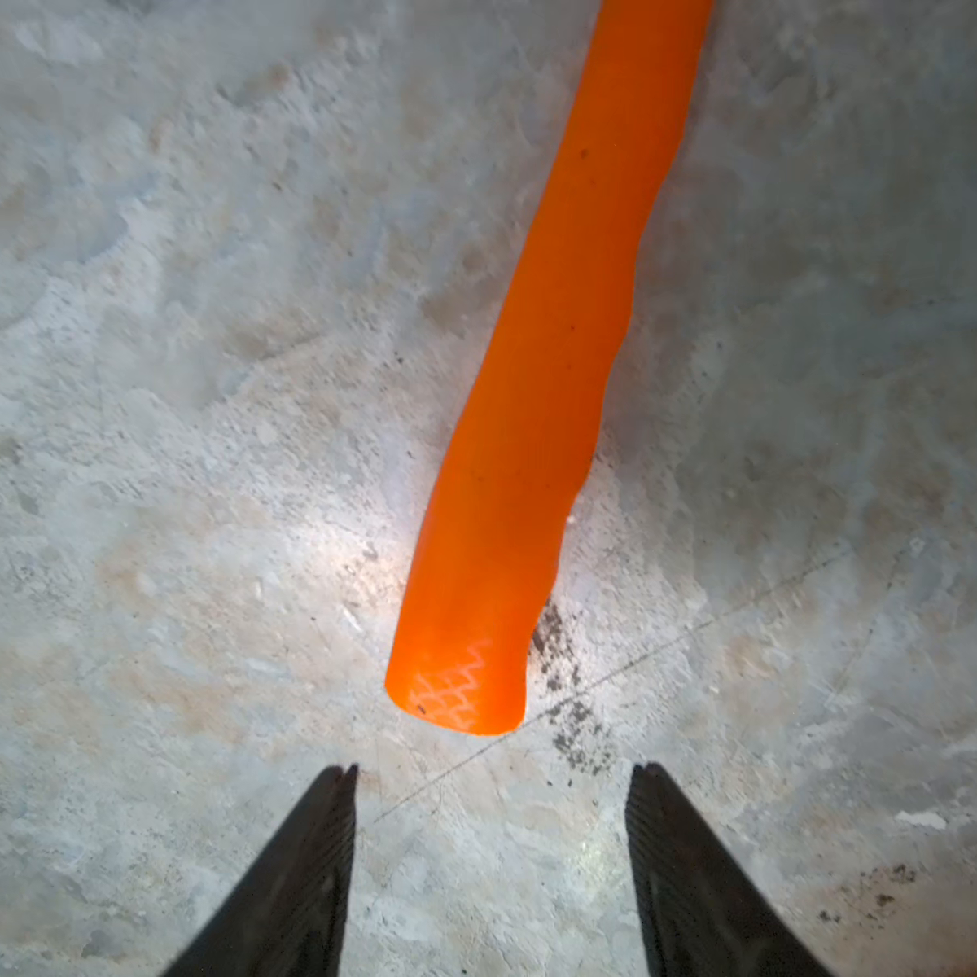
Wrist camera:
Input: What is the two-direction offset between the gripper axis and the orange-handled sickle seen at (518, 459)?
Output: 0.2in to the right; 1.8in up
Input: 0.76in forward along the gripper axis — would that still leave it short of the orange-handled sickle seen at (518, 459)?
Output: Yes
